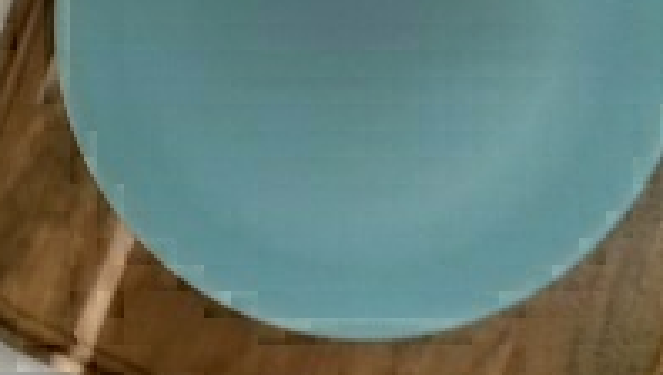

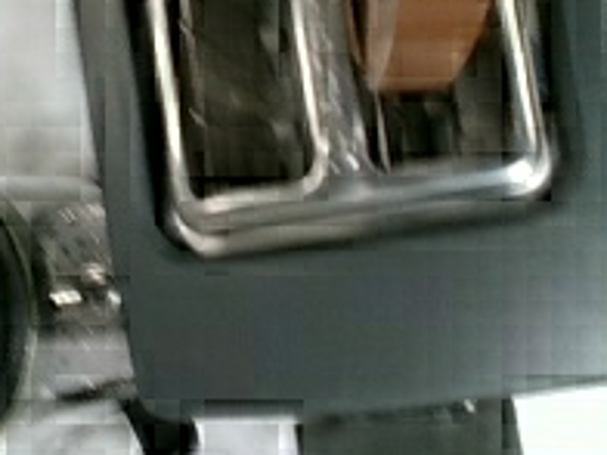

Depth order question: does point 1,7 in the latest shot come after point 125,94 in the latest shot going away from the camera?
Yes.
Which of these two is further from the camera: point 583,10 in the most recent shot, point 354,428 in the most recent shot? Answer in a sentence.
I'd go with point 354,428 in the most recent shot.
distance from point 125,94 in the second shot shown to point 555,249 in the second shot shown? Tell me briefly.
11.6 cm
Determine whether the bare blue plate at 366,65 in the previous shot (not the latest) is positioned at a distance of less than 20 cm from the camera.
No.
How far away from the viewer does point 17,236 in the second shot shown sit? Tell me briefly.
Close to 26.2 cm.
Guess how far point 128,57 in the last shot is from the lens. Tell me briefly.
About 25.2 cm.
